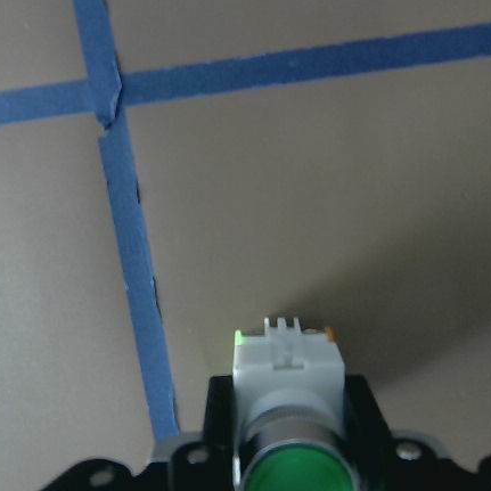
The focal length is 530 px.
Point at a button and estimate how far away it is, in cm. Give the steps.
Pixel: (287, 369)
Opposite edges: (234, 403), (344, 403)
Size in the image = 344 - 234 = 110 px
Actual size ≈ 2.9 cm
Depth = focal length · actual size / size in the image = 530 · 2.9 / 110 = 14.0 cm
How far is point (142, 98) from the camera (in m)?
0.163
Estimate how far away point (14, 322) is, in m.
0.176
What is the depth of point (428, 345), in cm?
17.5
